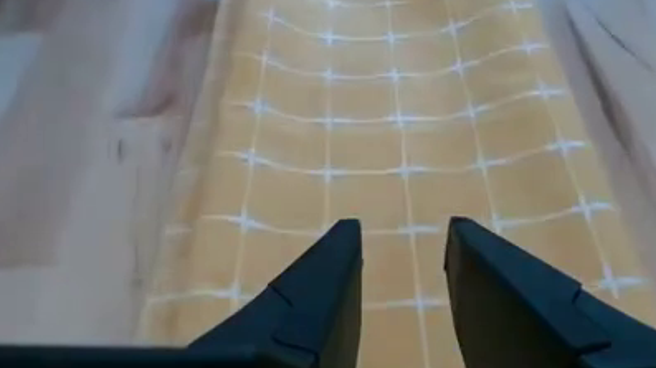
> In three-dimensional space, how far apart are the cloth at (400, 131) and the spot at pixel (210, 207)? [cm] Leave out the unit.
9.6
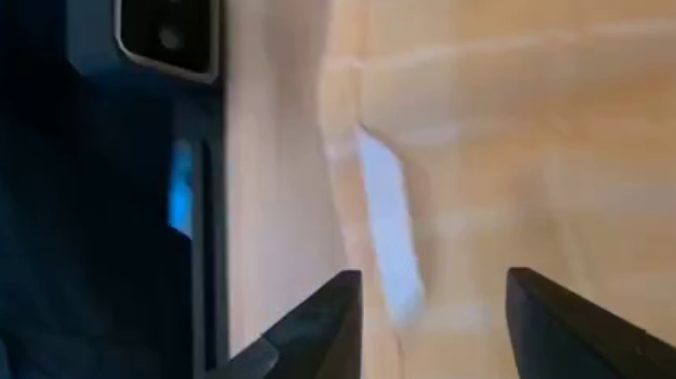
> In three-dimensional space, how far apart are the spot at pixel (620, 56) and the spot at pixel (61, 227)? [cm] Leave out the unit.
43.9
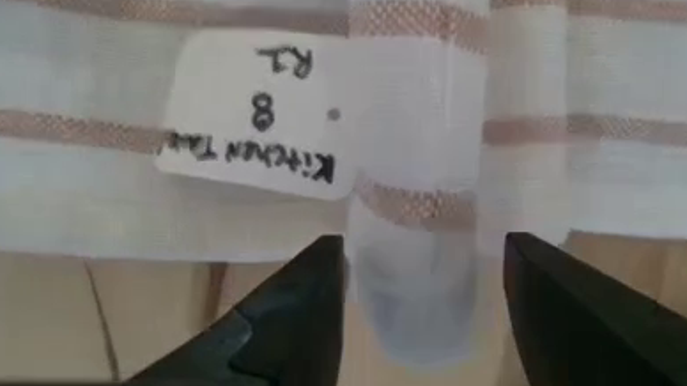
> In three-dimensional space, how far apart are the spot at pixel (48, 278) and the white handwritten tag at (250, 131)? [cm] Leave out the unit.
6.7
